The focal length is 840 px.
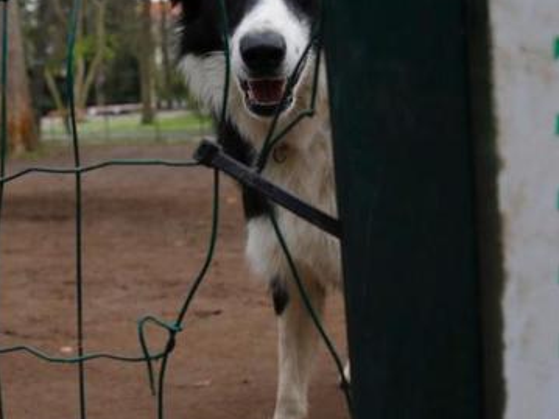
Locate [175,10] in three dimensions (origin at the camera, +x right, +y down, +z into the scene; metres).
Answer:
(-0.36, -0.69, 2.88)

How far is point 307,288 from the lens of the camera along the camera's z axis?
8.53 feet

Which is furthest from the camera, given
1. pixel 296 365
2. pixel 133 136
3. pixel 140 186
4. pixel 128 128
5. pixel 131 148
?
pixel 128 128

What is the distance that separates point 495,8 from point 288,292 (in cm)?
198

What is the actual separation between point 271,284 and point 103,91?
44.0 m

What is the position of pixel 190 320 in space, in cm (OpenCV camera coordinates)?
(-49, 60, 460)

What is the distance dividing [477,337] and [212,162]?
414mm

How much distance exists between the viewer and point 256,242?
8.59ft

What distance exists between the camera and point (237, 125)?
2.42 m

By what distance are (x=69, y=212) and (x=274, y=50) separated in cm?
695

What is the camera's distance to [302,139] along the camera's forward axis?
2239mm

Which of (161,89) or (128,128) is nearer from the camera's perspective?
(128,128)

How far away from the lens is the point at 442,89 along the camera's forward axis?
2.69 ft

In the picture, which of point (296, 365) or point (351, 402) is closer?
point (351, 402)

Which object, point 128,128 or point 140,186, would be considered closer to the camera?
point 140,186

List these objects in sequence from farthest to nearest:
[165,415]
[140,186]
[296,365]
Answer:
[140,186] > [165,415] > [296,365]

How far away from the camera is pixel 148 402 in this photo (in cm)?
333

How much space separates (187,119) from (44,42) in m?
6.83

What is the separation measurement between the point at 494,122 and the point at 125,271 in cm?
523

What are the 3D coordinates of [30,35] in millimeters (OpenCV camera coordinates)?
(-8017, -5627, 26365)

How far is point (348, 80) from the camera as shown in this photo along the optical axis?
0.88m

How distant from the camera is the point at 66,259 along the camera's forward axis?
6.43 meters

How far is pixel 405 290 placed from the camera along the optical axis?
873 millimetres
